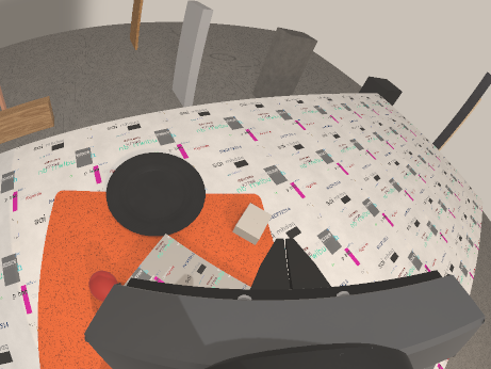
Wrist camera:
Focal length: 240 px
<question>How far forward until the jaws are level with the ball?
Options: 1.4 in | 2.6 in | 4.9 in | 9.1 in</question>
<answer>2.6 in</answer>
<question>How far forward until the jaws are level with the block?
Options: 9.4 in | 31.6 in | 17.2 in | 5.1 in</question>
<answer>9.4 in</answer>
<question>How far forward until the jaws are level with the plate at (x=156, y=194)?
Options: 6.4 in | 9.8 in</question>
<answer>9.8 in</answer>
<question>How far forward until the jaws are level with the spot at (x=219, y=229)?
Options: 18.7 in | 9.2 in</question>
<answer>9.2 in</answer>
